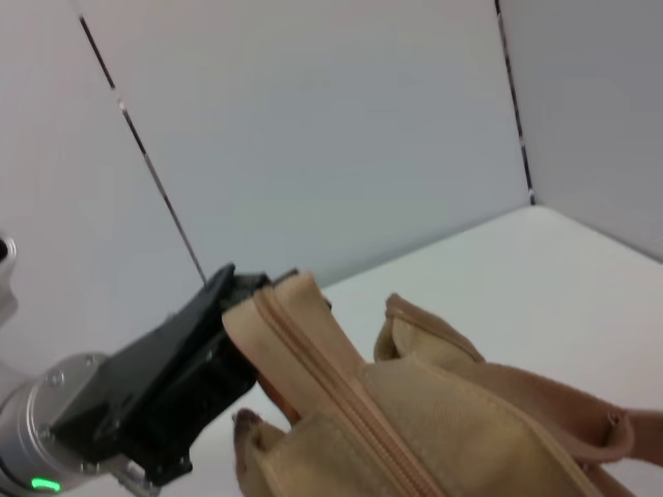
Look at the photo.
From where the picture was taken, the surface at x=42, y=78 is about 600 millimetres away.
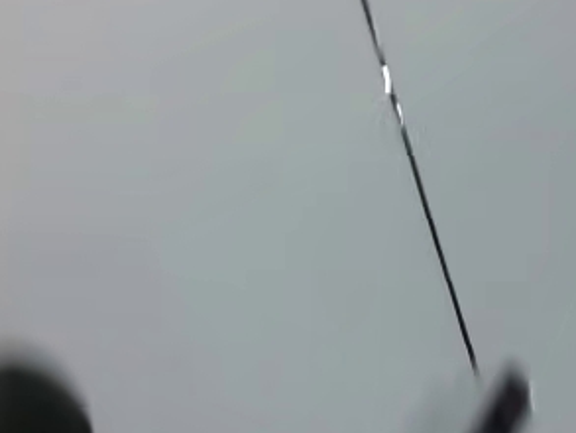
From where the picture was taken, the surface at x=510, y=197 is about 856 millimetres away.
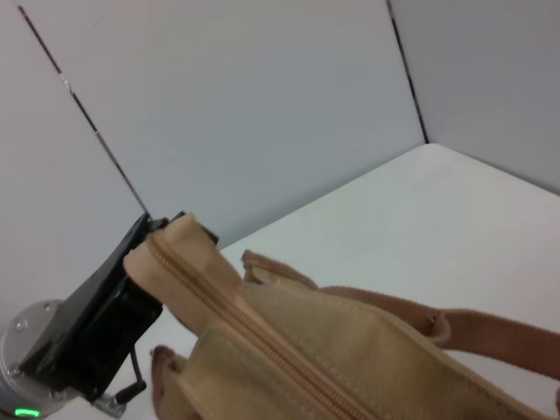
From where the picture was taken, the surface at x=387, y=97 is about 749 millimetres away.
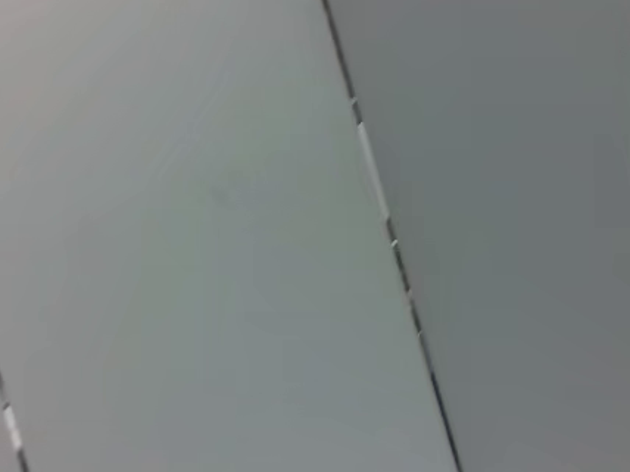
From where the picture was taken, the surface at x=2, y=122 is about 827 millimetres away.
